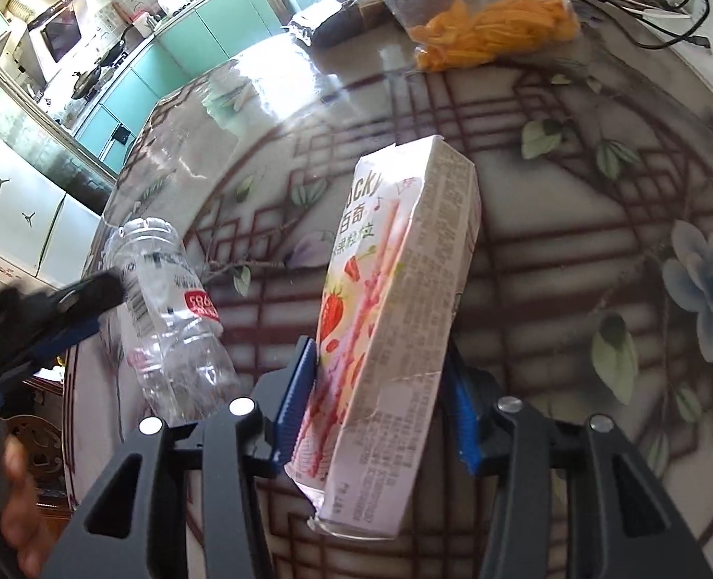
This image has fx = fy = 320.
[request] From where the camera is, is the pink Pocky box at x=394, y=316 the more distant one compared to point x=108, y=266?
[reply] no
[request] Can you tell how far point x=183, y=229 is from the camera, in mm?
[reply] 245 mm
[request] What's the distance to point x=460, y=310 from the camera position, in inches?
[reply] 5.7 in
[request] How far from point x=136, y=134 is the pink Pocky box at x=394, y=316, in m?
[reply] 2.349 m
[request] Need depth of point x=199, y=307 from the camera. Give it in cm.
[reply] 16.3 cm
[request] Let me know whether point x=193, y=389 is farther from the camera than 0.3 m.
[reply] no
